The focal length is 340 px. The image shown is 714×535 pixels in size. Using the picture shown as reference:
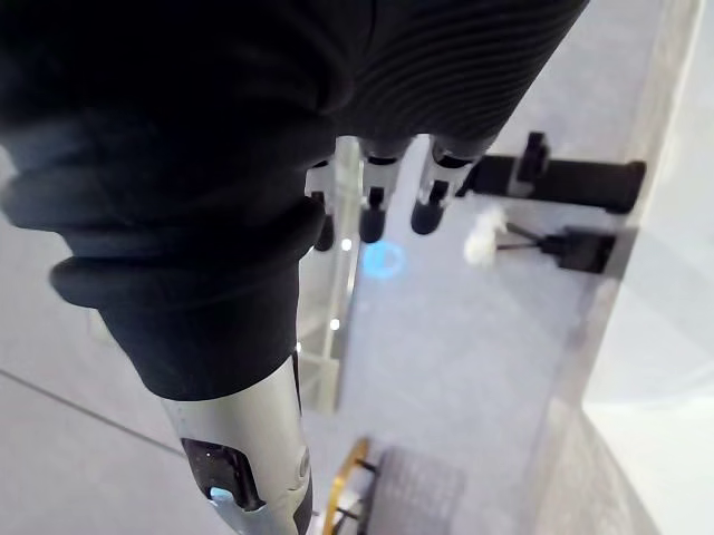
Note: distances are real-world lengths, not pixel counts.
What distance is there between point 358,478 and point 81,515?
2.567ft

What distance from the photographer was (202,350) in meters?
0.061

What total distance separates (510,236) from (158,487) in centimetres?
84.3

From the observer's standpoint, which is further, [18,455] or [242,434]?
[18,455]

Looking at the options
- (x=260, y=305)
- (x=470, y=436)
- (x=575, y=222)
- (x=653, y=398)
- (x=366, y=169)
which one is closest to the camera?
(x=260, y=305)

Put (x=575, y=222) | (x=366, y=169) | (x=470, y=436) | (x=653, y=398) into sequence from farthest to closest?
1. (x=470, y=436)
2. (x=575, y=222)
3. (x=653, y=398)
4. (x=366, y=169)

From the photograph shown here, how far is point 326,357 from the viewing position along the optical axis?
0.605 meters

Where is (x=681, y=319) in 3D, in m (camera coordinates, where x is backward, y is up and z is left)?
(-0.315, -0.037, -0.309)

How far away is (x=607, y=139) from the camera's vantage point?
411 millimetres

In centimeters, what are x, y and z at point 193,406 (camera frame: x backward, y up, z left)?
(-6.9, -2.6, 3.3)

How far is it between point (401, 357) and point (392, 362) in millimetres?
19

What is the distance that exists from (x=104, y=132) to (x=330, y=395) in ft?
2.004

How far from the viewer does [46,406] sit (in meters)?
0.807

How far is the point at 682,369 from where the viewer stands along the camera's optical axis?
0.316 meters

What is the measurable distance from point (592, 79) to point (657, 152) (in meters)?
0.157

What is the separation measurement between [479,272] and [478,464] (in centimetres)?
30.0

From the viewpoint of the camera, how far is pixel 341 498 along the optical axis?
0.481 metres

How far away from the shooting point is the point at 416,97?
0.224 ft

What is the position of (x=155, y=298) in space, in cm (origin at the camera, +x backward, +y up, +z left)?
(-5.3, -0.3, 3.1)

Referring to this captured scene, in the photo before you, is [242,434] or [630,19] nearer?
[242,434]

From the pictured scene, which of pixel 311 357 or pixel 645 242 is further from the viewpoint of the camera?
pixel 311 357

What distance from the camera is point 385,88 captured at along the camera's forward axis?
64 mm

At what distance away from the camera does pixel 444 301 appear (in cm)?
51.9
